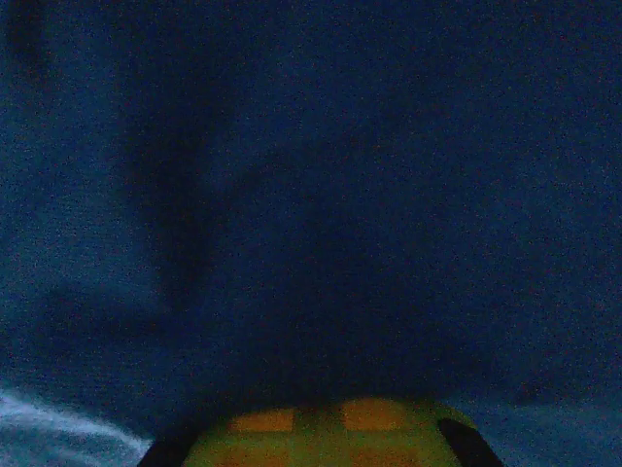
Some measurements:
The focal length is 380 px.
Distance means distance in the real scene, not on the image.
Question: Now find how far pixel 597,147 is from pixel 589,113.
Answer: 0.6 cm

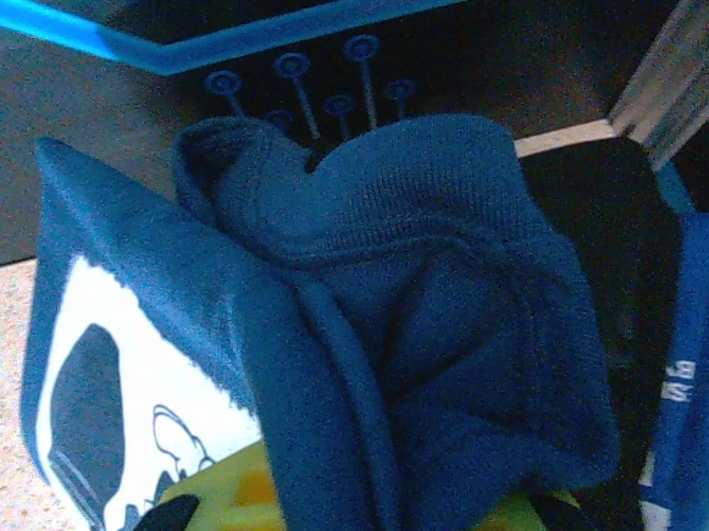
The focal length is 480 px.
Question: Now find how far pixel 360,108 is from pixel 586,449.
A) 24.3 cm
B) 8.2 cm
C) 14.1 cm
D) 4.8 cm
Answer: A) 24.3 cm

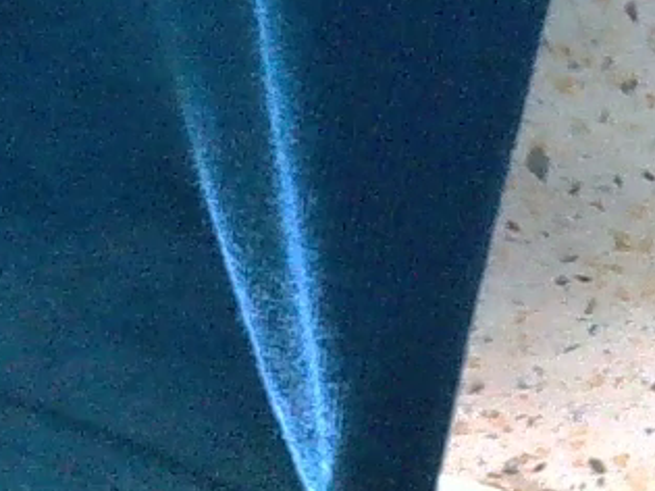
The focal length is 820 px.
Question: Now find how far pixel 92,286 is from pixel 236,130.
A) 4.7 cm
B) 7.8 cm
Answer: A) 4.7 cm

